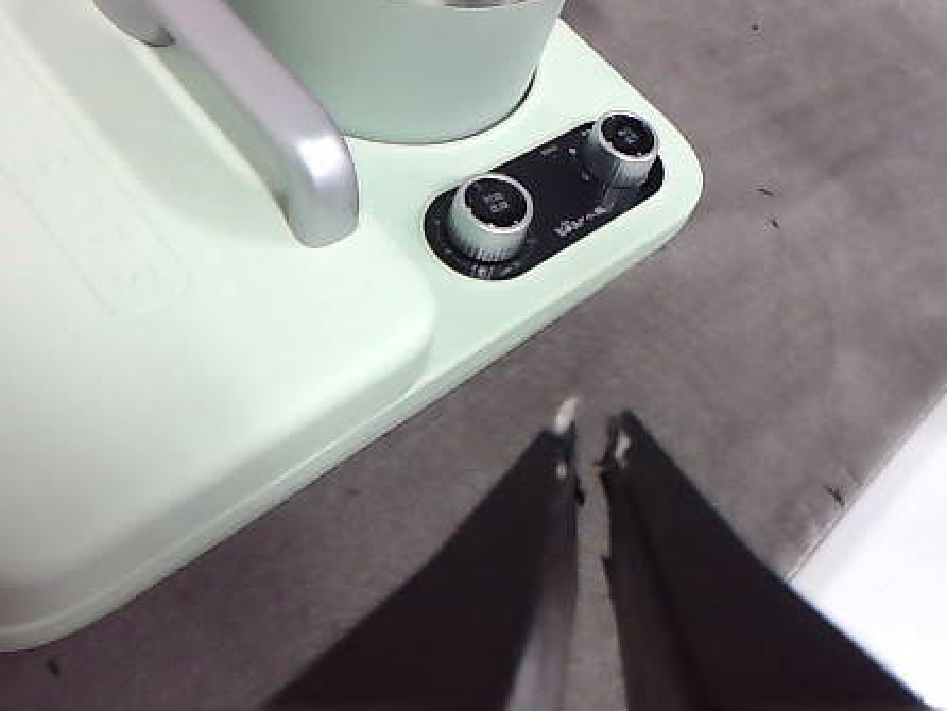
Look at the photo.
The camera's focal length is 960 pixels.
[request] In this image, is the knob located at 489,209 narrower than 2 centimetres? Answer yes or no.
[reply] No.
[request] Quick one: depth of the knob located at 489,209? [centimetres]
[reply] 39 centimetres.
